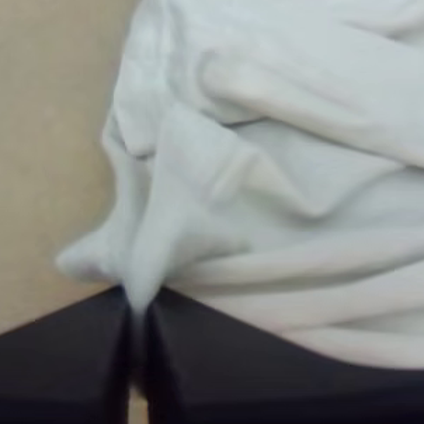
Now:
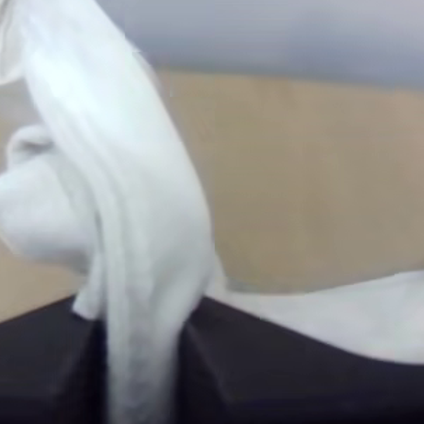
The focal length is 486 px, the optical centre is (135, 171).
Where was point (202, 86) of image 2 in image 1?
out of view
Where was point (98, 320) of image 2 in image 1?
on the gripper
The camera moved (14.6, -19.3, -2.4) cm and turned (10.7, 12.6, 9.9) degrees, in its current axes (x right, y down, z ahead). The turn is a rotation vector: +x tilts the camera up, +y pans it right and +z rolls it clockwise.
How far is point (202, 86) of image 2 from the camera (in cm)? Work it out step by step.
Match in image 1: out of view, so can't triangulate
Estimated depth ≈ 43.7 cm
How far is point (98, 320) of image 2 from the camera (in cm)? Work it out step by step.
Match in image 1: it moves with the camera, so can't triangulate
Estimated depth ≈ 8.1 cm
